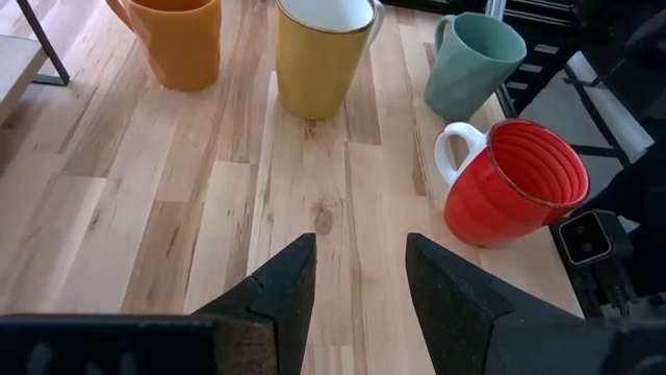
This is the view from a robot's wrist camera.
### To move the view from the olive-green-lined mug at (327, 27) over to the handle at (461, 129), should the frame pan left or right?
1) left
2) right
2)

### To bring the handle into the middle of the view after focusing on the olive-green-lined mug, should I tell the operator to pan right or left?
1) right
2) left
1)

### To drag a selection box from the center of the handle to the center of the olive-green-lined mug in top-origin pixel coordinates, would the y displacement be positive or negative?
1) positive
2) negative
2)

